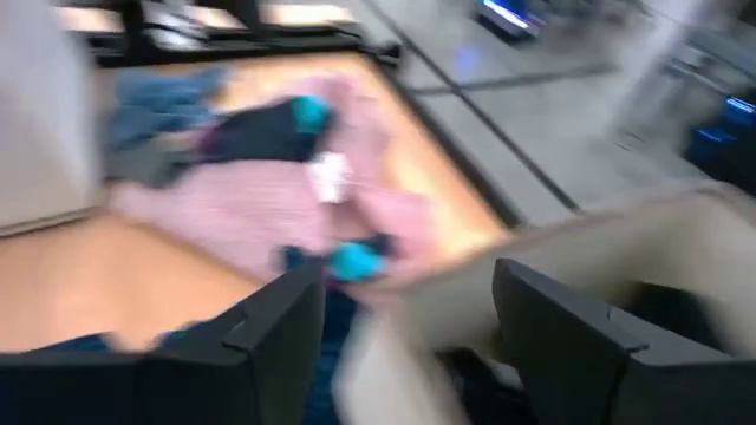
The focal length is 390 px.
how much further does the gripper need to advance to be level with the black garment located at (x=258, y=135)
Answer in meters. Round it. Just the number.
0.33

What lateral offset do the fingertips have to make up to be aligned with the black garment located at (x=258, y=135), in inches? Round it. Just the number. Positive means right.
-5

